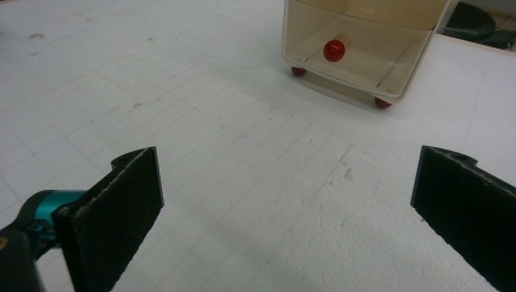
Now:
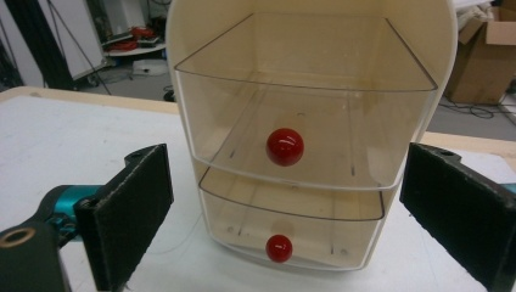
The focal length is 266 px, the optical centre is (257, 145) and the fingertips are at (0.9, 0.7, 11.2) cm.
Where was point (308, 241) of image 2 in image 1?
[359, 77]
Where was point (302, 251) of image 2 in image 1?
[352, 80]
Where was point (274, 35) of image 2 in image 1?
out of view
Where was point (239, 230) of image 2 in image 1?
[306, 59]
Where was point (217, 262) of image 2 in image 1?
[282, 81]
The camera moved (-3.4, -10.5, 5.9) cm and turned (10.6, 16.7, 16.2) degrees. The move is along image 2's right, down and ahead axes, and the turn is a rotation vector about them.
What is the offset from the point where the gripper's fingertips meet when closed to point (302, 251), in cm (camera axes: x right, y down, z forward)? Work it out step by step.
Same point in image 1: (352, 80)
Lens distortion: small
Corrected for the turn = (352, 80) rotated by (-10.6, -16.7, -16.2) degrees = (257, 121)
Disparity in y = 121 - 251 = -130 px
Pixels from centre = 121 - 145 = -24 px
Depth = (focal length * move down - pixels from centre * move ahead) / disparity = (266 * (-10.5) - (-24) * 5.9) / (-130) = (-2793 - (-141.6)) / (-130) = -2651.4 / (-130) = 20.4 cm
Right of the camera = (x - centre x) * depth / focal length = (302 - 257) * 20.4 / 266 = 3.5 cm
Down from the camera = (y - centre y) * depth / focal length = (251 - 145) * 20.4 / 266 = 8.1 cm
From the fingertips = (right, down, depth) - fingertips = (3.5, 8.1, 20.4) - (0.9, 0.7, 11.2) = (2.6, 7.4, 9.2) cm
Between the fingers? no
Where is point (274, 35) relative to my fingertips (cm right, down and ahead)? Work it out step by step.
Same point in image 1: out of view, so can't triangulate
Depth by eye ~ 26.8 cm
Right of the camera = (x - centre x) * depth / focal length = (274 - 257) * 26.8 / 266 = 1.7 cm
Down from the camera = (y - centre y) * depth / focal length = (35 - 145) * 26.8 / 266 = -11.1 cm
From the fingertips = (right, down, depth) - fingertips = (1.7, -11.1, 26.8) - (0.9, 0.7, 11.2) = (0.8, -11.8, 15.6) cm
Between the fingers? no
